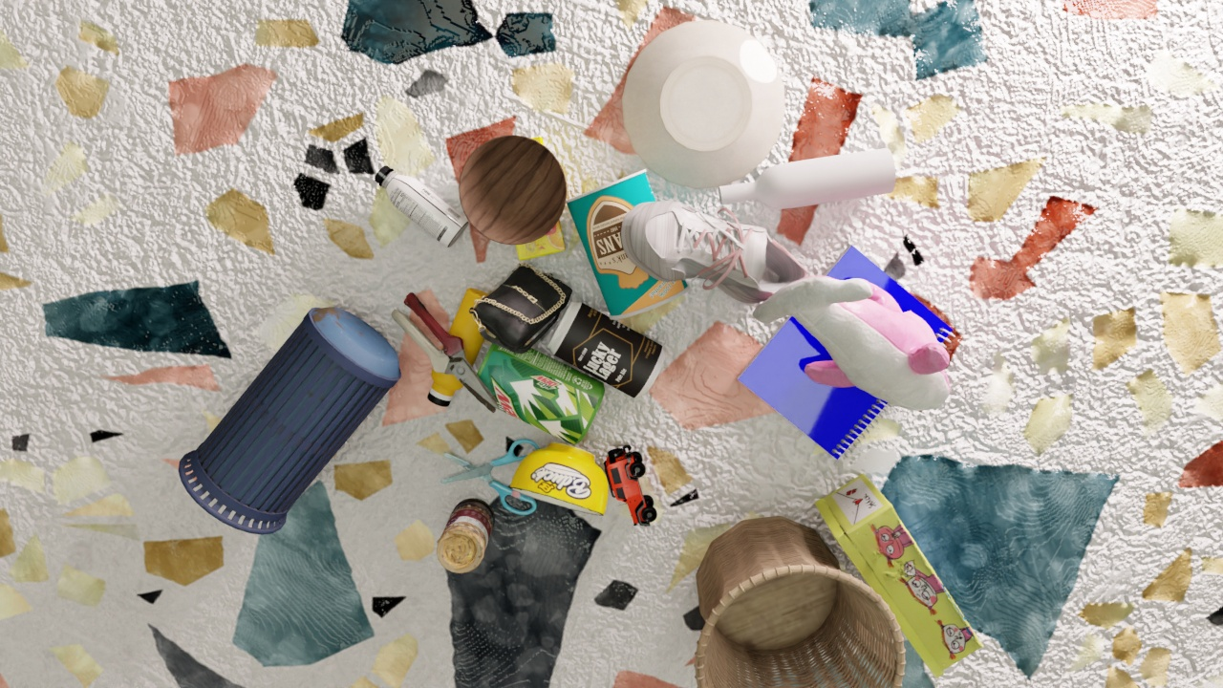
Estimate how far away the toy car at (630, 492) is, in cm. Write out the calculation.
Opposite edges: (619, 447), (640, 525)
True span ≈ 10.0 cm
Span in the image = sqrt((640 - 619)^2 + (525 - 447)^2) = 81 px
Focal length ≈ 880 px
Depth = focal length * true span / span in the image = 880 * 10.0 / 81 = 108.6 cm
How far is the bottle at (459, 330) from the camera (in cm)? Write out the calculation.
Opposite edges: (482, 291), (439, 405)
True span ≈ 14.7 cm
Span in the image = sqrt((482 - 439)^2 + (405 - 291)^2) = 122 px
Depth = focal length * true span / span in the image = 880 * 14.7 / 122 = 106.0 cm
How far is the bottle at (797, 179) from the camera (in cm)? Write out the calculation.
Opposite edges: (720, 197), (896, 169)
True span ≈ 20.5 cm
Span in the image = sqrt((896 - 720)^2 + (197 - 169)^2) = 178 px
Depth = focal length * true span / span in the image = 880 * 20.5 / 178 = 101.3 cm
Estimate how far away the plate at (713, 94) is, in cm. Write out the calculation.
Opposite edges: (700, 20), (700, 189)
True span ≈ 19.4 cm
Span in the image = 189 - 20 = 169 px
Depth = focal length * true span / span in the image = 880 * 19.4 / 169 = 101.0 cm
